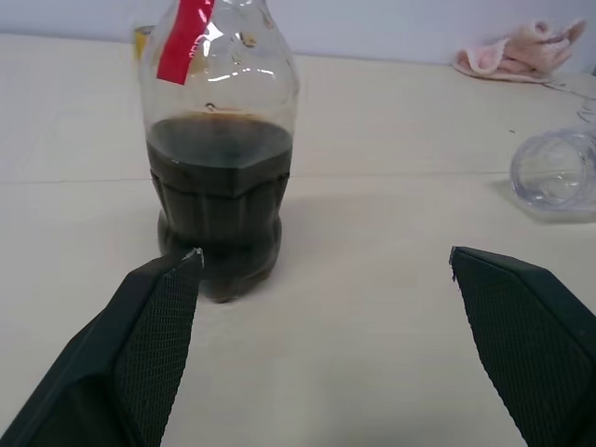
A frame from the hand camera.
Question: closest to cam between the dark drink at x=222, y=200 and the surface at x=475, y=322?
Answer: The surface at x=475, y=322 is nearer the lens.

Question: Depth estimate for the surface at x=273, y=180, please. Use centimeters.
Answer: Its depth is about 15.9 centimeters.

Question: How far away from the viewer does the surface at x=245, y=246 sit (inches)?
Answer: Estimated at 6.6 inches.

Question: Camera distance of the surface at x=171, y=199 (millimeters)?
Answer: 151 millimeters or so.

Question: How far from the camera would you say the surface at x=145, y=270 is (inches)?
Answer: It's roughly 3.1 inches from the lens.

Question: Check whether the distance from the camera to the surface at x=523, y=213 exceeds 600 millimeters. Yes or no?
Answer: No.

